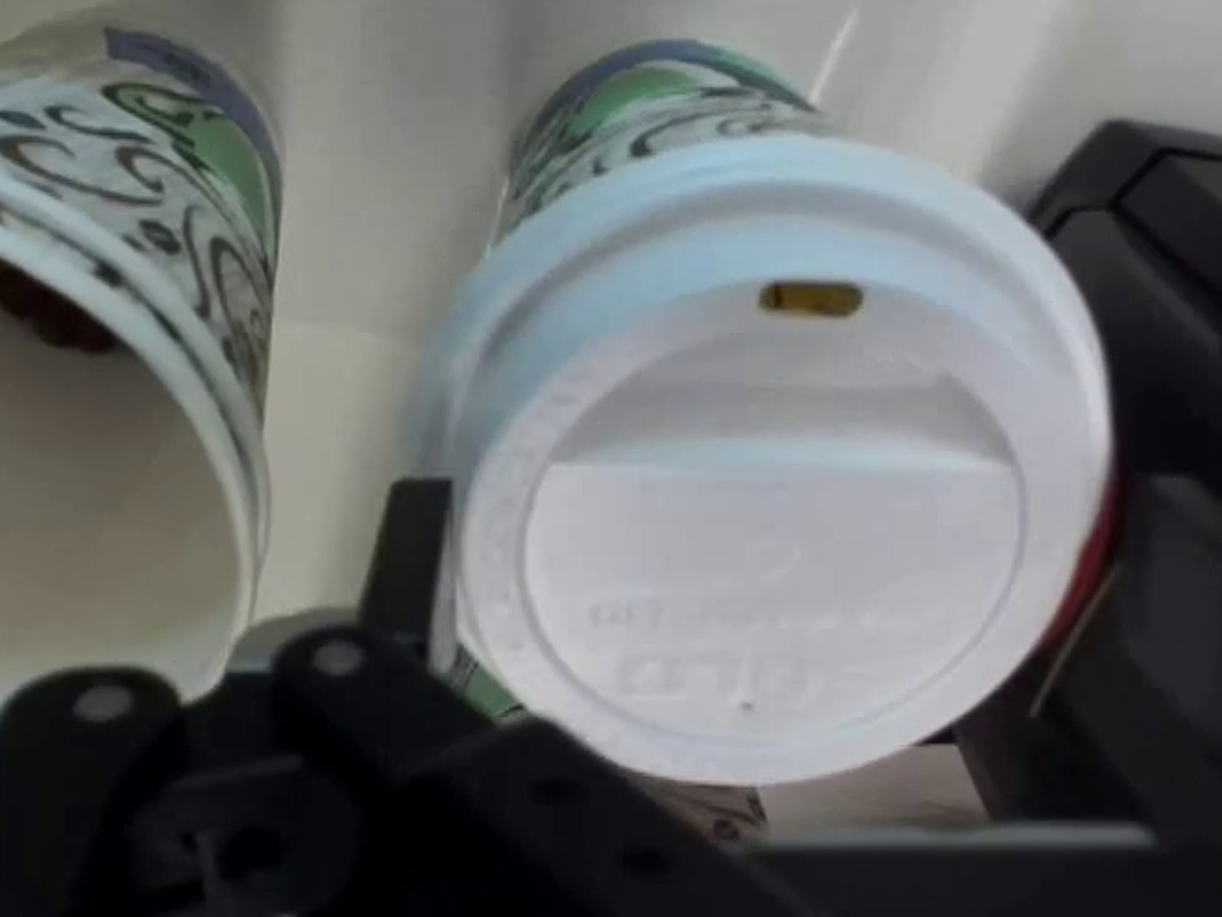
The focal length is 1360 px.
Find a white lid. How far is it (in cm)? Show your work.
Location: (779, 516)
Edges: (462, 286), (1054, 622)
Span in pixels = sqrt((1054 - 462)^2 + (622 - 286)^2) = 681 px
Real span: about 9.3 cm
Distance = focal length * real span / span in pixels = 1360 * 9.3 / 681 = 18.6 cm
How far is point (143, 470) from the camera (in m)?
0.224
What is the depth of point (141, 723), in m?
0.109
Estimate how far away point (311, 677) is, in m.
0.114
